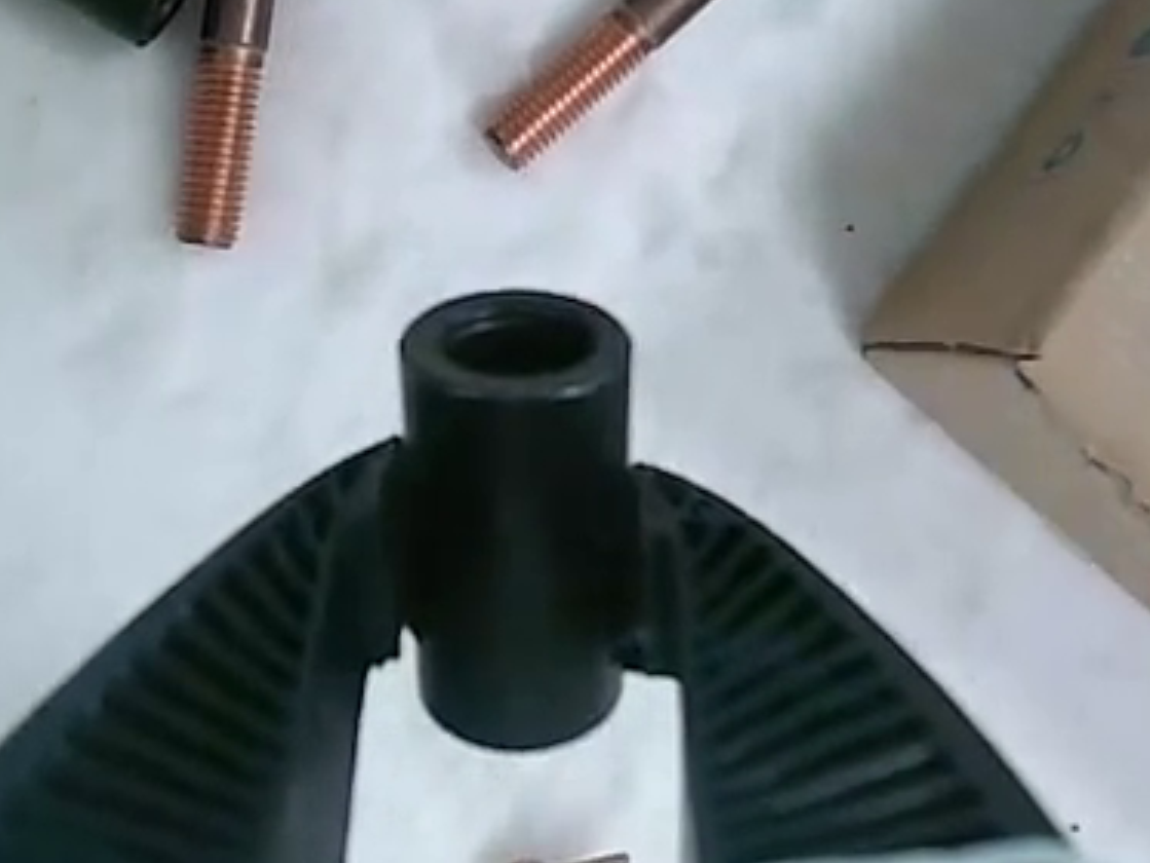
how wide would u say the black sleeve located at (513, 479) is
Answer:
Just about 2.3 cm.
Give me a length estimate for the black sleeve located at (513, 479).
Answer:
It measures roughly 4.3 cm.
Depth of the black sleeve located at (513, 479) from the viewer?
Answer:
I'd say 11.8 cm.
